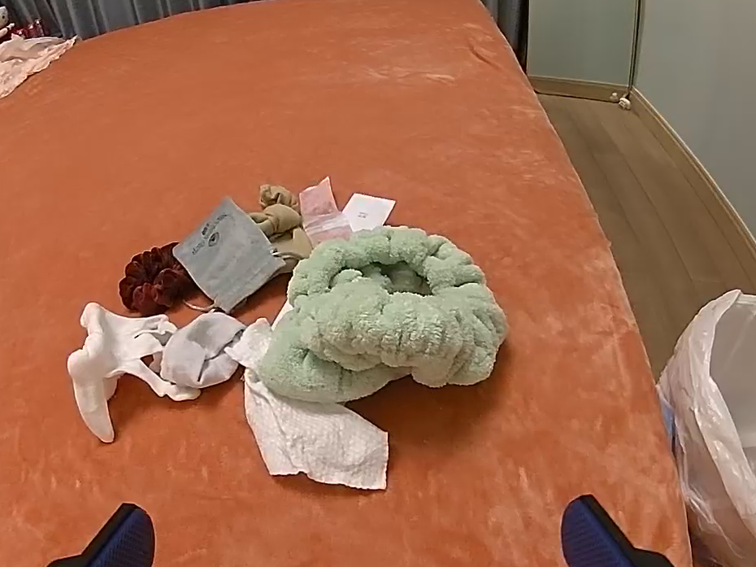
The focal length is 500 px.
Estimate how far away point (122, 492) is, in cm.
32.4
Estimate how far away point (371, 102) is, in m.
0.678
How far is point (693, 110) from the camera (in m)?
1.285
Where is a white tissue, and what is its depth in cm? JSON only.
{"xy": [327, 442], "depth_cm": 31.8}
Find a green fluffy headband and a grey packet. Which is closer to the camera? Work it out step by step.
Green fluffy headband: pixel (385, 303), depth: about 29.0 cm
Grey packet: pixel (228, 255), depth: about 43.4 cm
Comparison: 29.0 < 43.4
Closer to the camera: green fluffy headband
